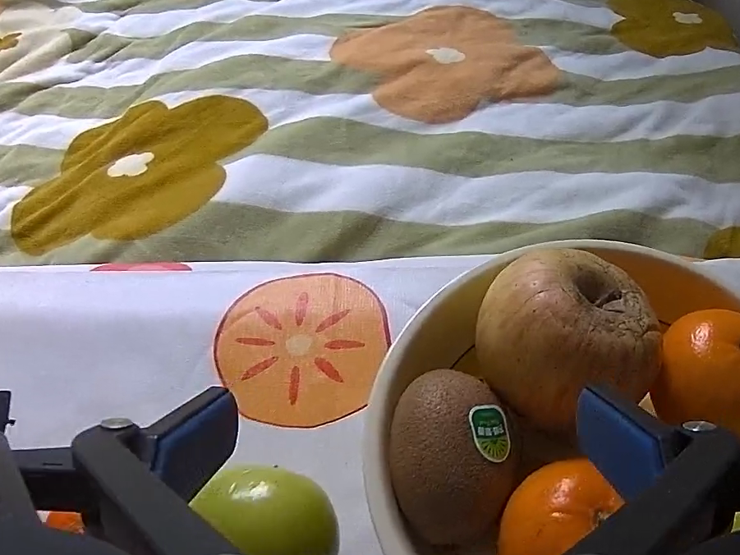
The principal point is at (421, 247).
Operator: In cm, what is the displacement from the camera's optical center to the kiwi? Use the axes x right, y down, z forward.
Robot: (1.7, 6.5, 19.7)
